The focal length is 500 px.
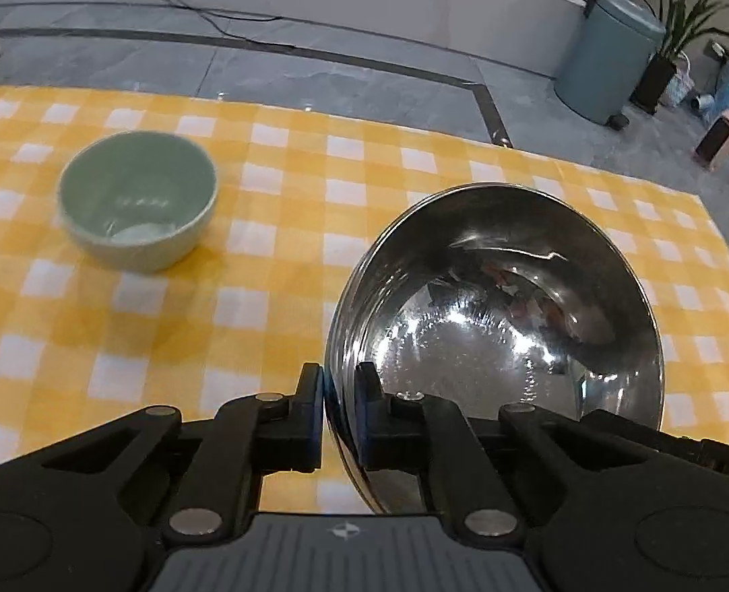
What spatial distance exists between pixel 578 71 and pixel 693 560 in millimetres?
1652

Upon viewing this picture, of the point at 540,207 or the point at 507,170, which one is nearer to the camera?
the point at 540,207

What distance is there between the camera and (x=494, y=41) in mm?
1450

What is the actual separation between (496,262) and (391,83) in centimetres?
121.0

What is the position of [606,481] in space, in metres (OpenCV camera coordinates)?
(0.037, 0.029, 0.066)

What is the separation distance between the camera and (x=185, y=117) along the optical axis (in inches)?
14.84

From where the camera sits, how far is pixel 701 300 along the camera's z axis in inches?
15.82

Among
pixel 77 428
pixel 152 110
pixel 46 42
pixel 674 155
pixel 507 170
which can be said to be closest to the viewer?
pixel 77 428

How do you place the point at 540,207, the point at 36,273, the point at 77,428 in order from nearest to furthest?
the point at 540,207 → the point at 77,428 → the point at 36,273

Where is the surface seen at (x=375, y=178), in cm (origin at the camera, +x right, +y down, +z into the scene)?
(0.9, -9.1, 38.3)

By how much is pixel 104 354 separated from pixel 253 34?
1302 mm

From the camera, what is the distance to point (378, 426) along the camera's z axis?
0.334 ft

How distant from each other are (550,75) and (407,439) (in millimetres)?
1766

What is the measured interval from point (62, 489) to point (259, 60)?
1.322 meters

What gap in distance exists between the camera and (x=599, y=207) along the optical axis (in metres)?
0.442

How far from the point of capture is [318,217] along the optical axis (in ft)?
1.132

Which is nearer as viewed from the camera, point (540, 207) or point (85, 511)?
point (85, 511)

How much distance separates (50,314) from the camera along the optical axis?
0.251 metres

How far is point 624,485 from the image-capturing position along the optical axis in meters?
0.065

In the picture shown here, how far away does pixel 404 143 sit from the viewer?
16.52 inches

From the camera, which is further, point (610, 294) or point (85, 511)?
point (610, 294)

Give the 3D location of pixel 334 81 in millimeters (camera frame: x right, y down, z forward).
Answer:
(-74, -544, 1200)

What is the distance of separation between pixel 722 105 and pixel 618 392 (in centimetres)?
229.4
